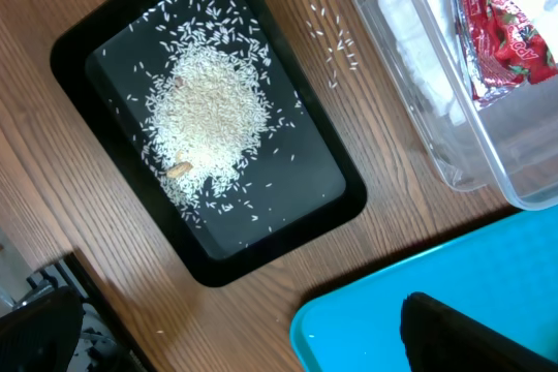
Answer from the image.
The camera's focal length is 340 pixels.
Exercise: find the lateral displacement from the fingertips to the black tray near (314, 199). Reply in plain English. For the black tray near (314, 199): 7.3 centimetres to the right.
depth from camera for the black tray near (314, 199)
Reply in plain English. Maybe 34.7 centimetres.
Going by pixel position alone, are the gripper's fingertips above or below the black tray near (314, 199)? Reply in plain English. In the 2D image, the gripper's fingertips are below the black tray near (314, 199).
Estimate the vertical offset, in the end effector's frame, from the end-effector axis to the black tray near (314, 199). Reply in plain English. The up/down move of the end effector in its own frame that lines it up with the black tray near (314, 199) is 9.2 centimetres down.
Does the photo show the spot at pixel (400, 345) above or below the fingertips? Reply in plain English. In the photo, the spot at pixel (400, 345) is below the fingertips.
